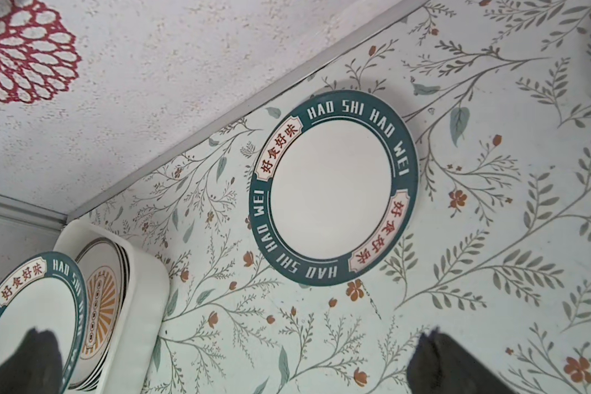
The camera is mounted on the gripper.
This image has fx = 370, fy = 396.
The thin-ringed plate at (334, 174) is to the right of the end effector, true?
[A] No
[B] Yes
B
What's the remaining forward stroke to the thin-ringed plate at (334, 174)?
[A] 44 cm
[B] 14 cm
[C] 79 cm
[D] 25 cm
D
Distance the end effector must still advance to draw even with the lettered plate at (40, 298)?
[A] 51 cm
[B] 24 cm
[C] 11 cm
B
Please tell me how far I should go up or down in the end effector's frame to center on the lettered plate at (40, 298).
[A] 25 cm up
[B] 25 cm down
B
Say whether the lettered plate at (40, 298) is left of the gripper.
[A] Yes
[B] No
A
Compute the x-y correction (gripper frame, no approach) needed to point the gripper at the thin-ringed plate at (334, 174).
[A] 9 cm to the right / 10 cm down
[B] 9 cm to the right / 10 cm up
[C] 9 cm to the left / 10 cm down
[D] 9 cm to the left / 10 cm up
A
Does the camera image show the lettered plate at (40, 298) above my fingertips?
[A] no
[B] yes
B
